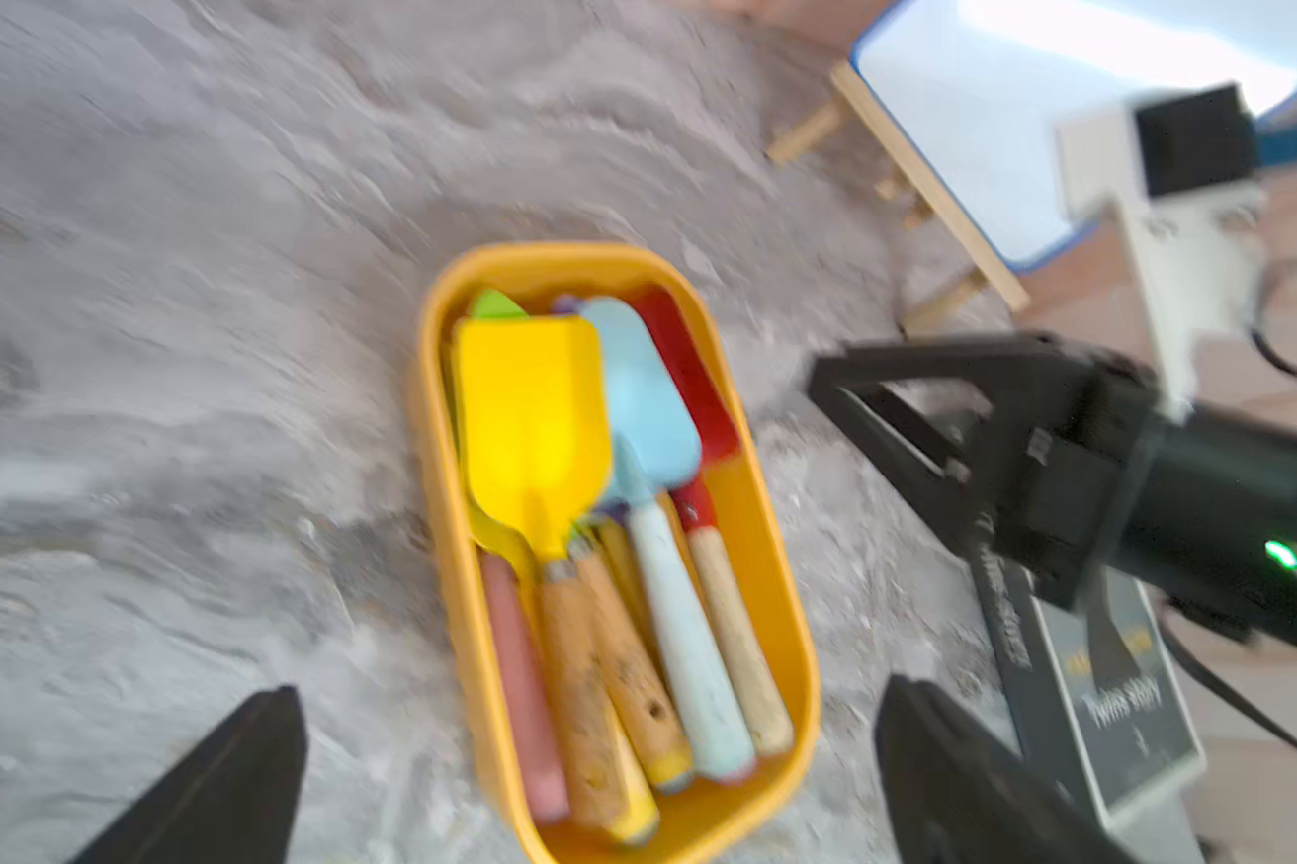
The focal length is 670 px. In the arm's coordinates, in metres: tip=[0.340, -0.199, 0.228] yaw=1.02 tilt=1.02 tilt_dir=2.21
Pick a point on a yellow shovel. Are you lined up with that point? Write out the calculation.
Yellow shovel: at (528, 416)
Going straight down, the gripper lands at: (311, 687)
Gap right in the image ≈ 0.063 m
Gap up in the image ≈ 0.098 m
Image right, in the arm's axes = (cos(yaw), sin(yaw)) = (cos(1.02), sin(1.02)) = (0.523, 0.852)
Image up, in the arm's axes = (-sin(yaw), cos(yaw)) = (-0.852, 0.523)
Move = gap right × image right + gap up × image up = 0.063 × (0.523, 0.852) + 0.098 × (-0.852, 0.523) = (-0.051, 0.105) m
Goal = tip + move = (0.340, -0.199) + (-0.051, 0.105) = (0.289, -0.094) m
Length of the move = √((-0.051)² + 0.105²) = 0.117 m
Lined up (within 0.02 m)? 0.117 ≥ 0.02, so no
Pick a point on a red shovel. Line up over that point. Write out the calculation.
Red shovel: at (686, 365)
Going straight down, the gripper lands at: (311, 687)
Gap right in the image ≈ 0.147 m
Gap up in the image ≈ 0.135 m
Image right, in the arm's axes = (cos(yaw), sin(yaw)) = (cos(1.02), sin(1.02)) = (0.523, 0.852)
Image up, in the arm's axes = (-sin(yaw), cos(yaw)) = (-0.852, 0.523)
Move = gap right × image right + gap up × image up = 0.147 × (0.523, 0.852) + 0.135 × (-0.852, 0.523) = (-0.038, 0.196) m
Goal = tip + move = (0.340, -0.199) + (-0.038, 0.196) = (0.302, -0.003) m
Length of the move = √((-0.038)² + 0.196²) = 0.200 m
Lined up before the move (within 0.02 m)? 0.200 ≥ 0.02, so no
